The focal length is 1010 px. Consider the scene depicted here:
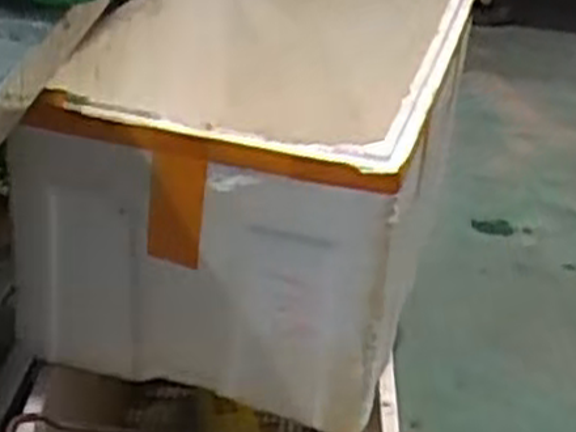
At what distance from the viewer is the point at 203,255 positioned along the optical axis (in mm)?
1077

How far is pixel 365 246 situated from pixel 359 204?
4.8 cm

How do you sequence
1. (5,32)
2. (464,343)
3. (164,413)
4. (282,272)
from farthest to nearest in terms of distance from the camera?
(464,343) > (164,413) > (282,272) > (5,32)

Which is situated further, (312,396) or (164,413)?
(164,413)

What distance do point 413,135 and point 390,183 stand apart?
4.98 inches

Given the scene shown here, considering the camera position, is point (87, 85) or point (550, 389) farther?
point (550, 389)

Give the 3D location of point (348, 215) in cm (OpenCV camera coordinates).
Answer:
(6.1, -0.1, 100.9)

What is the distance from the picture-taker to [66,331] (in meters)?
1.082

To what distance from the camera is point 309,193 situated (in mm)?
1000

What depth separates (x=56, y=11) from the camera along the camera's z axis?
957mm

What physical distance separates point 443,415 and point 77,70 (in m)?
0.948

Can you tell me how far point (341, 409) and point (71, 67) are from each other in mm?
486

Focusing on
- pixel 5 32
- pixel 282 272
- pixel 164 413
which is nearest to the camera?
pixel 5 32

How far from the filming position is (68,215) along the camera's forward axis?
1142 millimetres

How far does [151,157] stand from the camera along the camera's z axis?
1.017 metres

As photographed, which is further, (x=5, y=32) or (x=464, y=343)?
(x=464, y=343)

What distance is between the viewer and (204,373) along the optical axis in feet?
3.742

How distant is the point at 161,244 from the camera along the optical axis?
3.701 feet

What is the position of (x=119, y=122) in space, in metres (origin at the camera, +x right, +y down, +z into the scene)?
(-0.171, -0.095, 1.013)

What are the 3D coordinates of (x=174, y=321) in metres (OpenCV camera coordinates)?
(-0.121, 0.113, 1.079)

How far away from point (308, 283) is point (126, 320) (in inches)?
7.90

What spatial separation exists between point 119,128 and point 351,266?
273 millimetres

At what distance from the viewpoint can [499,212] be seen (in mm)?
2455
